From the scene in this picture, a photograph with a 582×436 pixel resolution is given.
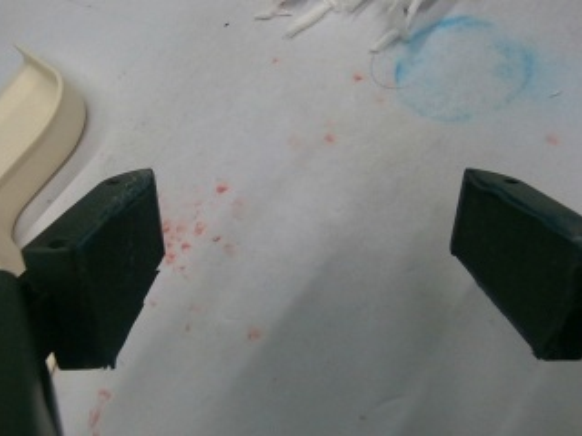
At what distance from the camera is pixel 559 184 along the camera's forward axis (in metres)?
0.115

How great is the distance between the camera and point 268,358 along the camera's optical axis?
0.398 feet

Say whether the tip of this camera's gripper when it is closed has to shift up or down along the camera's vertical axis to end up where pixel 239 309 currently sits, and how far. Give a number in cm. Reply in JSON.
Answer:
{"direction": "down", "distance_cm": 3.5}

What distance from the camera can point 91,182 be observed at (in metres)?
0.182

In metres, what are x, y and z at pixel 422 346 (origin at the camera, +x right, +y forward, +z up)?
(0.036, 0.109, -0.035)

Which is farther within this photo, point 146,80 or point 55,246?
point 146,80

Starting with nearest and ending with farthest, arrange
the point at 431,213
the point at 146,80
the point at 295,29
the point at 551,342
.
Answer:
the point at 551,342
the point at 431,213
the point at 295,29
the point at 146,80

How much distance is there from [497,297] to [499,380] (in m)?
0.030

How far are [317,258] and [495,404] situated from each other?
2.45 inches

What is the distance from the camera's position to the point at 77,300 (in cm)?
7.2

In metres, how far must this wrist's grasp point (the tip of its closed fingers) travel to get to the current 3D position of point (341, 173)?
0.037

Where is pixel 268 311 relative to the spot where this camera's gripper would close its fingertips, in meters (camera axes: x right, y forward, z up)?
(-0.011, 0.020, -0.035)

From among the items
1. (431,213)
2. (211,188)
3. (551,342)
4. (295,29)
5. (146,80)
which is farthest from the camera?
(146,80)

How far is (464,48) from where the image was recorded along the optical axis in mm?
146

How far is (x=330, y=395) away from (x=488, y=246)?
0.060 m

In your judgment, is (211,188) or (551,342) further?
(211,188)

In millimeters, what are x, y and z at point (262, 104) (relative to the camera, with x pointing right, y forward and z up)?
(-12, 167, 48)

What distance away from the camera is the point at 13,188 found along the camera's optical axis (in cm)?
17.8

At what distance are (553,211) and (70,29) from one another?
28.8 cm

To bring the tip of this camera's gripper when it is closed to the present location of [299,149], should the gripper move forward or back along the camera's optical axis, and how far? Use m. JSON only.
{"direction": "forward", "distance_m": 0.043}

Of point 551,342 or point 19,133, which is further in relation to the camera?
point 19,133

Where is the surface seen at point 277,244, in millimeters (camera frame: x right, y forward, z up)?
(-5, 137, -9)

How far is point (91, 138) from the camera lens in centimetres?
19.5

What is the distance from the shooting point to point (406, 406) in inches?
4.10

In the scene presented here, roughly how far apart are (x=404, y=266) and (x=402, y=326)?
0.018 meters

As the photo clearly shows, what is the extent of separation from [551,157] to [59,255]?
0.132m

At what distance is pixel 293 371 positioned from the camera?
4.61 inches
